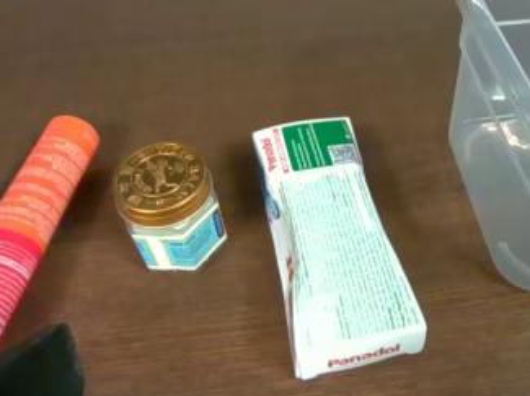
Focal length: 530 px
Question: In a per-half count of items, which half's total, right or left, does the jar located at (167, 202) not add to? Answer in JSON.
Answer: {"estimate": "right"}

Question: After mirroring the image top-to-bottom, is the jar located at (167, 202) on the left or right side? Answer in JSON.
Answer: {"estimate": "left"}

